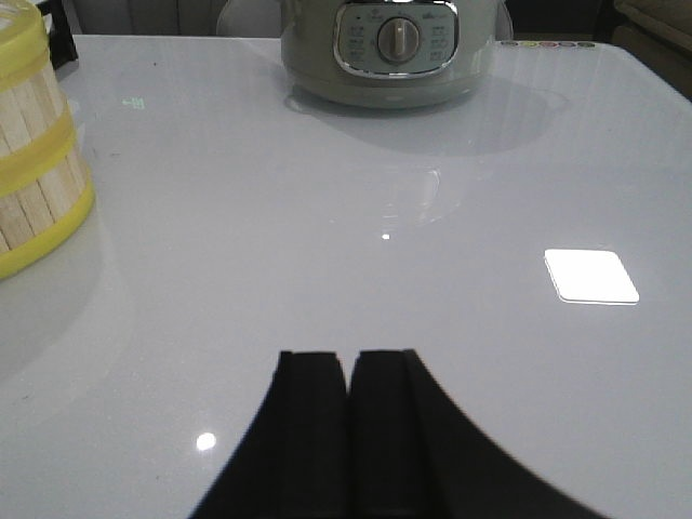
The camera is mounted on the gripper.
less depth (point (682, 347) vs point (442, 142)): Point (682, 347).
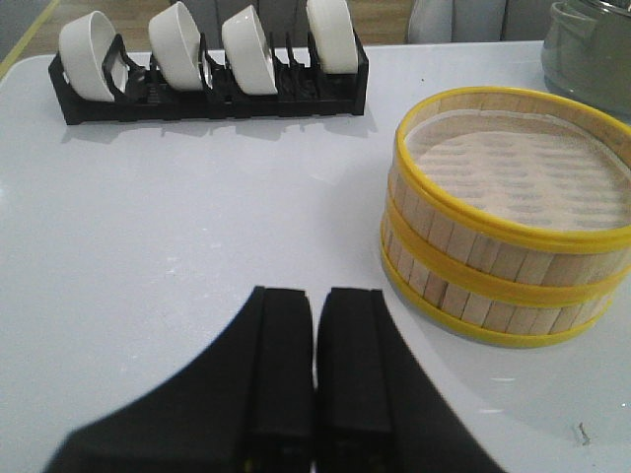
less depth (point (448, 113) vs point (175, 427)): Point (175, 427).
